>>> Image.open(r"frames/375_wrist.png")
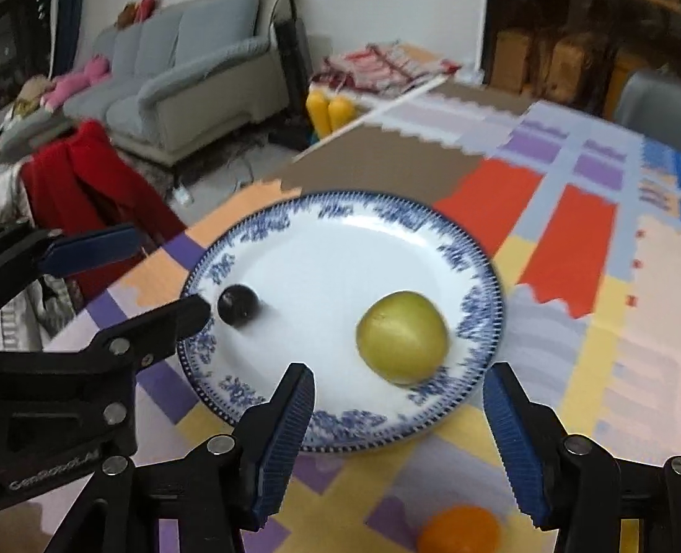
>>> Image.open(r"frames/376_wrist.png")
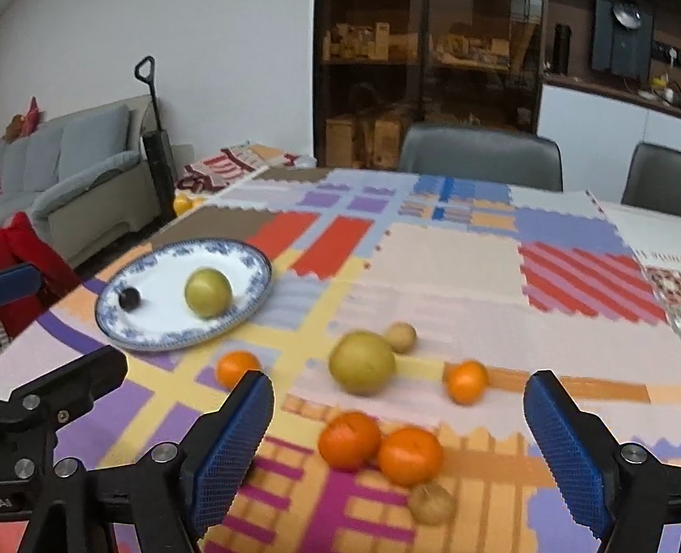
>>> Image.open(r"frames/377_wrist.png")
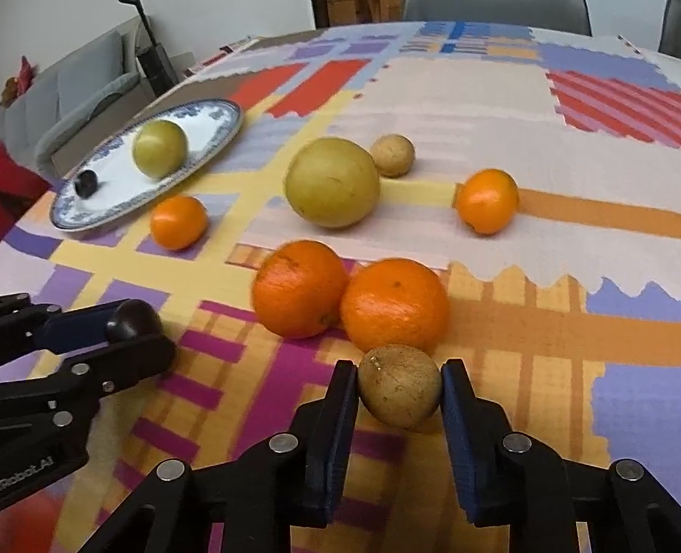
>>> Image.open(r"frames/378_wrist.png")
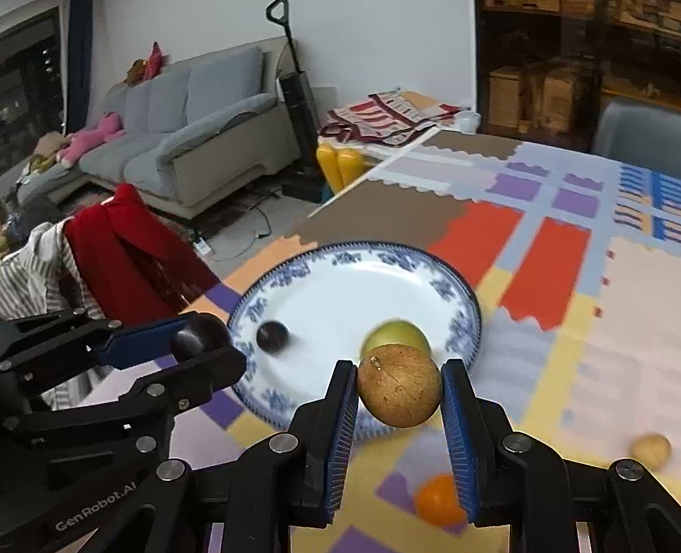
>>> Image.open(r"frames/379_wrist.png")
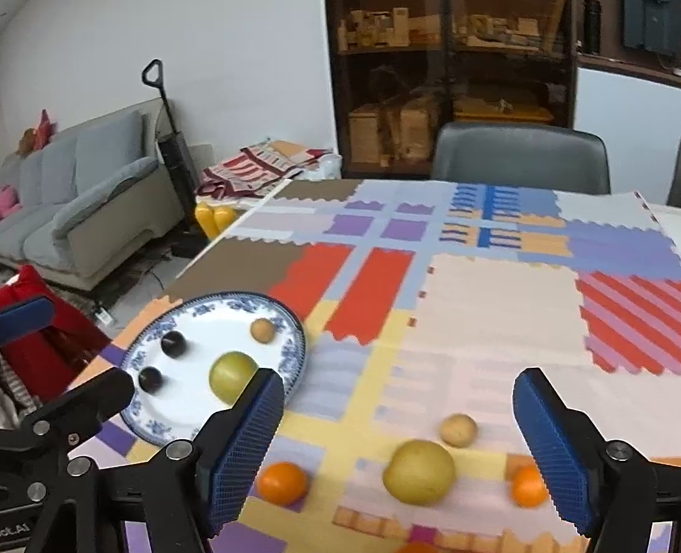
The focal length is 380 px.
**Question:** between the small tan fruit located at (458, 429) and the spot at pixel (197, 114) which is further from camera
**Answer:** spot at pixel (197, 114)

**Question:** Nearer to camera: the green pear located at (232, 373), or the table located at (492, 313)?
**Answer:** green pear

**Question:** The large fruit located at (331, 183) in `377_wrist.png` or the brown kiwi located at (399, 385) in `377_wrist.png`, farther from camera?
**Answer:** large fruit

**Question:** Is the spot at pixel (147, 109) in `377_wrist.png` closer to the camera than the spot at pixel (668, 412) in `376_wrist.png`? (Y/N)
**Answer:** N.

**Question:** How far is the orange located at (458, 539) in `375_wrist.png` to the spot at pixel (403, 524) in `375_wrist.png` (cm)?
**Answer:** 3.7

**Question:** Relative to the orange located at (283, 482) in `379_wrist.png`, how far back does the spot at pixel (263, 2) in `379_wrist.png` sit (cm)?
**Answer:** 118.0

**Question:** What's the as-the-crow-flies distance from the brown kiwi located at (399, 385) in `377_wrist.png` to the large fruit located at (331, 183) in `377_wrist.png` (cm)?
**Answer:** 10.9

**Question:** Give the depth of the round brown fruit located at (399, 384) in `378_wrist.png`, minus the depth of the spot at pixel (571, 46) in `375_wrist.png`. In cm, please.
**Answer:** -81.0

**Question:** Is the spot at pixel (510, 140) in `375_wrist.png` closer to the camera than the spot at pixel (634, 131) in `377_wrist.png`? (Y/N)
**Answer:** N.

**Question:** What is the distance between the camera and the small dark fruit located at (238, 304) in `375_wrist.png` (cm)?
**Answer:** 23.6

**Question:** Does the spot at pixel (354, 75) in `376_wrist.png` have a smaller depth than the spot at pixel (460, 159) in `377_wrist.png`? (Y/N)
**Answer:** N.

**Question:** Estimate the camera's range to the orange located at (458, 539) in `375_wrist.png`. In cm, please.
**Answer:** 12.6

